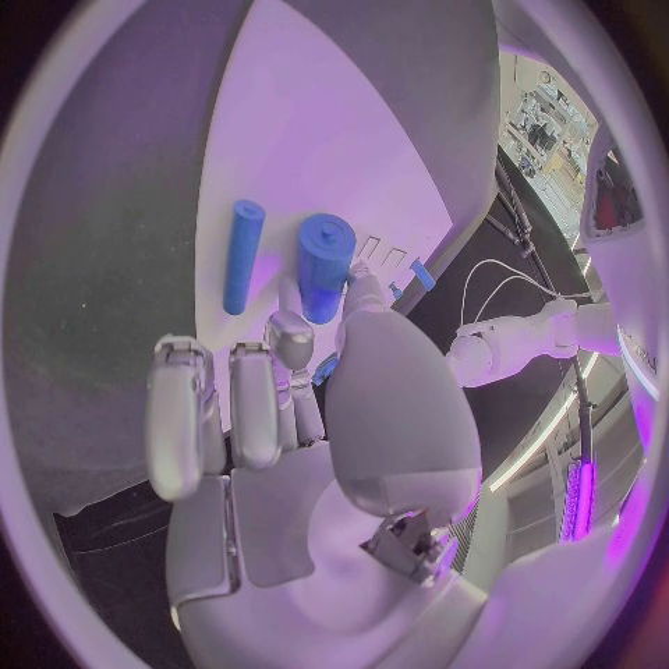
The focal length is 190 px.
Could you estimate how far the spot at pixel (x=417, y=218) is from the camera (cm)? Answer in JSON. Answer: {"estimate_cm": 18.7}
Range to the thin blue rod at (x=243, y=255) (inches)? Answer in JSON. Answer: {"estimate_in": 3.0}
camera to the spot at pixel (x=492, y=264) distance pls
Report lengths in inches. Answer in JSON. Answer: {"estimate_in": 20.5}
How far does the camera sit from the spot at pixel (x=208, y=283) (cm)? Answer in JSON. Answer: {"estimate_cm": 9.0}
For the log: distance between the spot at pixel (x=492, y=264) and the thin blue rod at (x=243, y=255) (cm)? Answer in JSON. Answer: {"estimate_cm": 80.5}
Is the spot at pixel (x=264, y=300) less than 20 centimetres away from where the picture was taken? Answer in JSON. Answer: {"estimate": true}
